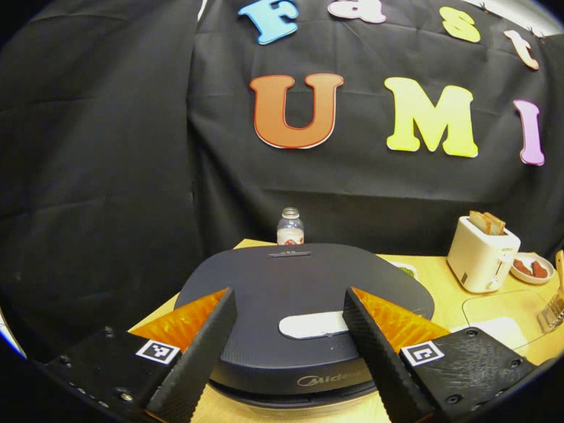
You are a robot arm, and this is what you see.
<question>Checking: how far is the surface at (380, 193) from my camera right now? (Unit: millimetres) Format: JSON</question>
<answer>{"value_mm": 669}</answer>
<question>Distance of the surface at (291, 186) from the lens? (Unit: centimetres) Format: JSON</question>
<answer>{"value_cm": 73}</answer>
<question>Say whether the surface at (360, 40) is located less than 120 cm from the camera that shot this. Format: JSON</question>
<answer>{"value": true}</answer>
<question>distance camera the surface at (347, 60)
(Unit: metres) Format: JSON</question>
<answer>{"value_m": 0.59}</answer>
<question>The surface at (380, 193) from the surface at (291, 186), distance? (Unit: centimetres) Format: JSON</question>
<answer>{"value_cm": 29}</answer>
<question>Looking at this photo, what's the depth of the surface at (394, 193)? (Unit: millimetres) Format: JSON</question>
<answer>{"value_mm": 657}</answer>
